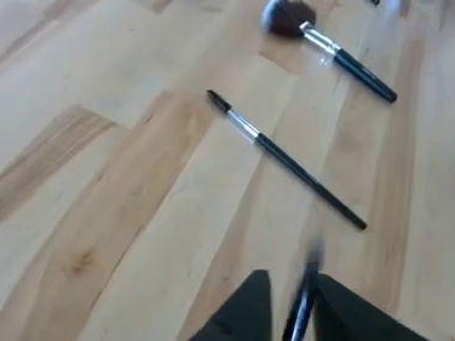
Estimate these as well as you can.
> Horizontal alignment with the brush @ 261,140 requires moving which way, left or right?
left
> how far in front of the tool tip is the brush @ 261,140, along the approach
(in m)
0.195 m
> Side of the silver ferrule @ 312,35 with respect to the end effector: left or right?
right
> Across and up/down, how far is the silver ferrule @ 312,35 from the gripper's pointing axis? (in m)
right: 0.038 m, up: 0.095 m
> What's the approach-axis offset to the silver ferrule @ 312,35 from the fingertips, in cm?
31.8 cm
